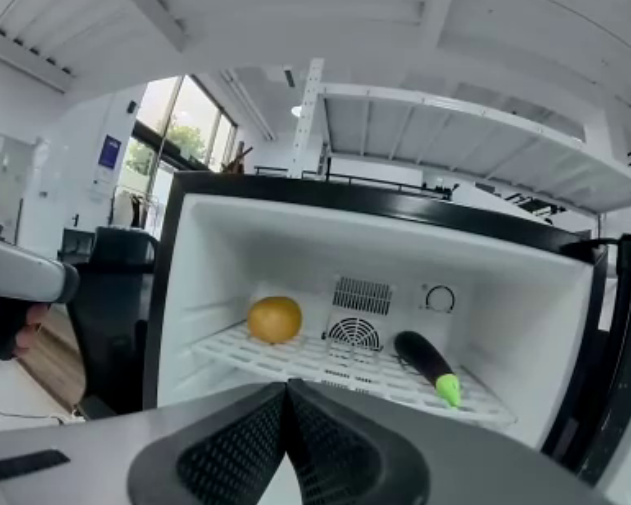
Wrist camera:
From the camera, pixel (204,109) is more distant than the orange fruit near (276,318) by 174.8 inches.
The estimated distance from the eggplant near (428,364) to the orange fruit near (276,318) is 7.5 inches.
The direct distance between pixel (313,363) and pixel (490,281) works out to 10.1 inches.
